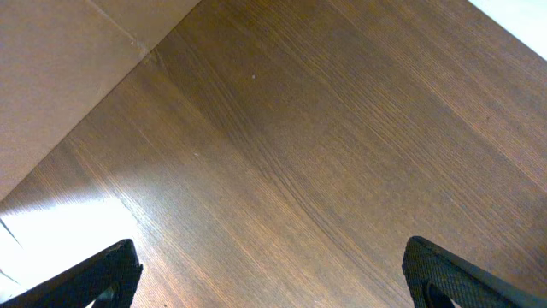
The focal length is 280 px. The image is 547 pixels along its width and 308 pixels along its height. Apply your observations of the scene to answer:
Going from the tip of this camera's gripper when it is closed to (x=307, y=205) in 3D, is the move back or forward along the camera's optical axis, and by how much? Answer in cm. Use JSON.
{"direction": "forward", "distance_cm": 33.2}

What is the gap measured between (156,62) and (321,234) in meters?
0.398

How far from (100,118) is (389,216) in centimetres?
50.3

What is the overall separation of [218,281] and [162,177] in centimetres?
18.8

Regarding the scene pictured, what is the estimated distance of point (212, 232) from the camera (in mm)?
438

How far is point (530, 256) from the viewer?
1.275 feet

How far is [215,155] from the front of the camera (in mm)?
451

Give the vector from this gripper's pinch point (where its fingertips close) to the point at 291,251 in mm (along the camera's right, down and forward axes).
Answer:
(28, 113, 327)

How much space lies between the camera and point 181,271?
1.435 ft

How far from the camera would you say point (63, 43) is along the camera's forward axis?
0.365 m

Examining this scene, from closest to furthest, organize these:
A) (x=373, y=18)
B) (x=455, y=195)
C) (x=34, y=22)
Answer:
(x=34, y=22) → (x=455, y=195) → (x=373, y=18)

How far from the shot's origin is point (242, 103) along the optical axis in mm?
455

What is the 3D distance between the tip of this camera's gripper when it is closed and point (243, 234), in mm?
353

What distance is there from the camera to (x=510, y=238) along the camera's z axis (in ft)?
1.291

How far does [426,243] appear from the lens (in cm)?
8.5

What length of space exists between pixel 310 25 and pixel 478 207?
14.99 inches

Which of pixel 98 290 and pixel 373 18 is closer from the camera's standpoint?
pixel 98 290

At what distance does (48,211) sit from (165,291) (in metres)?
0.249

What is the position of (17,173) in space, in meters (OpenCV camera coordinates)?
(-0.437, 0.032, 0.468)

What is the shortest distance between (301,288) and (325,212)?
119mm

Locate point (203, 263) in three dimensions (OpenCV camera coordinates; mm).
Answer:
(-111, 170, 435)

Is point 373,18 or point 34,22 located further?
point 373,18

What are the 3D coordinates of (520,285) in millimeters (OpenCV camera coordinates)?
(345, 183, 386)

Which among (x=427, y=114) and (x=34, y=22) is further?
(x=427, y=114)

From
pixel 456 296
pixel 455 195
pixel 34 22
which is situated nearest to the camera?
pixel 456 296

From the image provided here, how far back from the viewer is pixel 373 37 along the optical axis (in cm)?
44.5

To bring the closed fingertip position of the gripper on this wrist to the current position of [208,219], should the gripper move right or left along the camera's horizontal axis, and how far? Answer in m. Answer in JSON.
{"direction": "left", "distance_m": 0.103}
